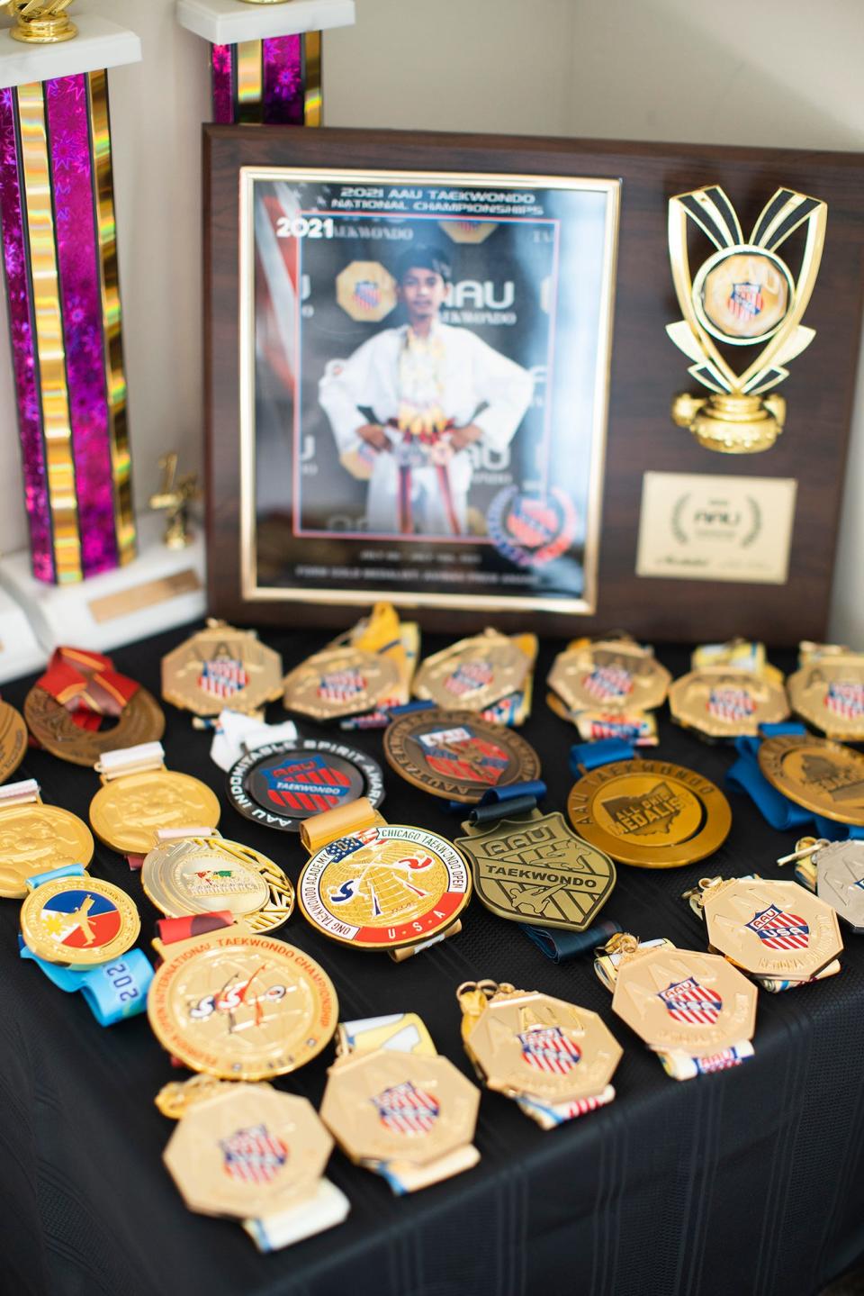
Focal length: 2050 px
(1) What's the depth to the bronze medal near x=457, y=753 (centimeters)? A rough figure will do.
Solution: 98 cm
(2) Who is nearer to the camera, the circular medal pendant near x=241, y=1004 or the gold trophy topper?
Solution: The circular medal pendant
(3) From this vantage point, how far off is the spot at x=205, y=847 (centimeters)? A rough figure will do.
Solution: 91 cm
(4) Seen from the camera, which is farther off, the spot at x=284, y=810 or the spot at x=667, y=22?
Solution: The spot at x=667, y=22
